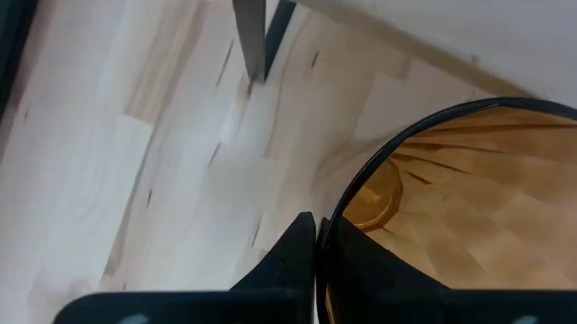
distance from camera to the spot at (100, 96) in inches? Return JSON.
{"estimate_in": 8.6}
distance camera the spot at (240, 148)
(in inches) Return JSON.
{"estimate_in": 9.0}
Let me know the depth of the spot at (279, 21). (in inches) Return JSON.
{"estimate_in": 8.7}
